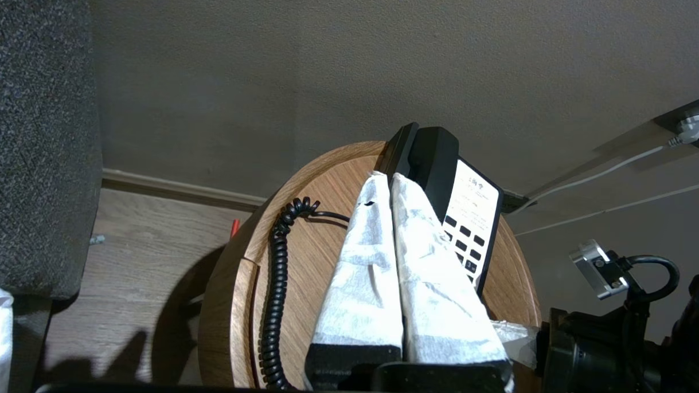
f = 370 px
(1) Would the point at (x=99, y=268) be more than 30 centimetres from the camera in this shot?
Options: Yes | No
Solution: Yes
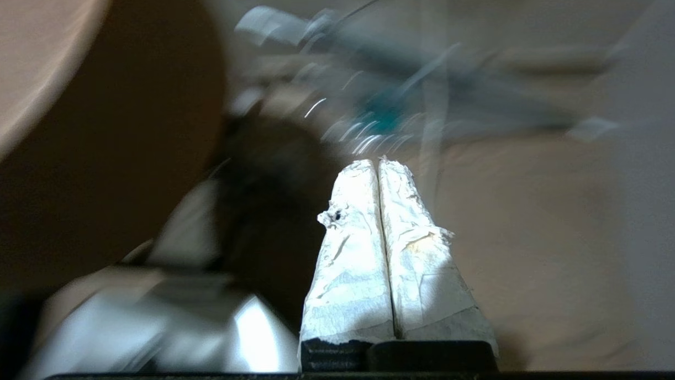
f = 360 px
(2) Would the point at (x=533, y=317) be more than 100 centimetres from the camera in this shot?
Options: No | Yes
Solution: No
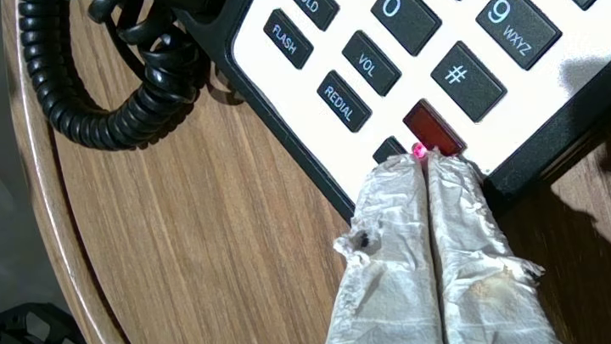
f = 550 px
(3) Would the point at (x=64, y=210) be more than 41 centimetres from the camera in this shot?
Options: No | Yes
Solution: No
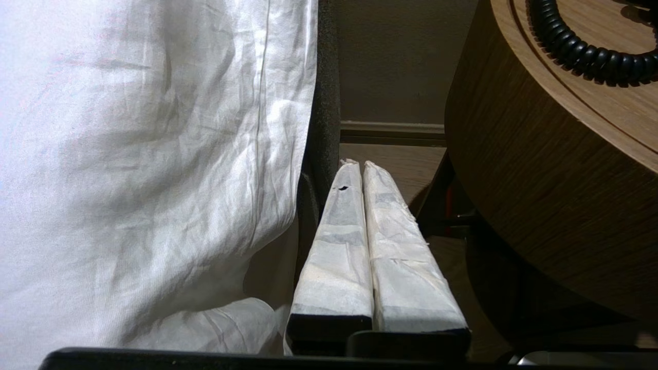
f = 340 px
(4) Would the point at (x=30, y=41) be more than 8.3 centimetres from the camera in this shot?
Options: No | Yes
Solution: Yes
